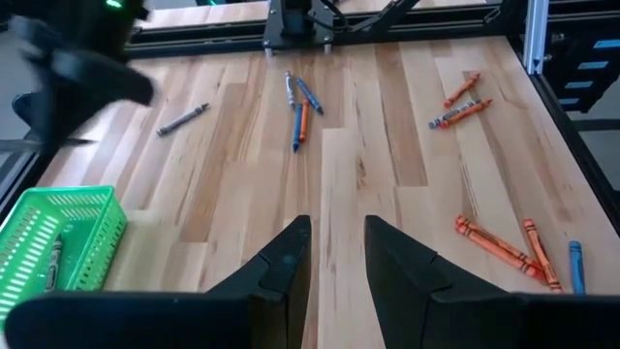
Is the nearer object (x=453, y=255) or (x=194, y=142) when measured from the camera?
(x=453, y=255)

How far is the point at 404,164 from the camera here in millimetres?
406

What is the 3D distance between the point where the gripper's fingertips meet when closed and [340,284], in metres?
0.24

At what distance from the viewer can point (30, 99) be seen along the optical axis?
1.616 feet

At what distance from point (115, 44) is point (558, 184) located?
1.574 feet

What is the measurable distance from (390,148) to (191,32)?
1.508ft

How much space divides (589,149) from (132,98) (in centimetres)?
50.4

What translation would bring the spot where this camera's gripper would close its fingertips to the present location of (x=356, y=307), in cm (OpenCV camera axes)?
(3.5, 11.1, 20.3)

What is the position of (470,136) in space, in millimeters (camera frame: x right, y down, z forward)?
(214, -56, 421)

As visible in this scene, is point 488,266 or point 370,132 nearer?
point 488,266

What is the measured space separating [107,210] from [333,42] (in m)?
0.44

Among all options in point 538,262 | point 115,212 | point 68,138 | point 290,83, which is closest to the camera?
point 68,138

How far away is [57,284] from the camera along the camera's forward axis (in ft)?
1.16

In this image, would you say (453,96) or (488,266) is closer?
(488,266)

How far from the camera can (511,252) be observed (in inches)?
12.63

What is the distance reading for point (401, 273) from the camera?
0.07 m

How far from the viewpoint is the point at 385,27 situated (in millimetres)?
539

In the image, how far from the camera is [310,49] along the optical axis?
22.35 inches

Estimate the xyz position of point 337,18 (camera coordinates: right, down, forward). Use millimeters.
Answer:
(46, -285, 563)

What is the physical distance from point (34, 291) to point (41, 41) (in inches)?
11.30

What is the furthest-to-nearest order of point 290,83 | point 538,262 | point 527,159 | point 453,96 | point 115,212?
1. point 290,83
2. point 453,96
3. point 527,159
4. point 115,212
5. point 538,262

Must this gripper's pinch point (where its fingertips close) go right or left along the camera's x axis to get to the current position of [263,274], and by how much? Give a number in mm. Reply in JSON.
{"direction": "left", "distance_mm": 20}

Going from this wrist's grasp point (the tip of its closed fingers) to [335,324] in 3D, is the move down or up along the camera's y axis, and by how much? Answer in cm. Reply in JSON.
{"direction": "down", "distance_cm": 12.5}

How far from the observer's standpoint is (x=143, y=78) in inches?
8.62

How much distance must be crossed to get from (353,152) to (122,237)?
31.0 centimetres

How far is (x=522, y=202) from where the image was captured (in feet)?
1.18

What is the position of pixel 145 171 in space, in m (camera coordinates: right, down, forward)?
(-0.234, -0.009, 0.439)
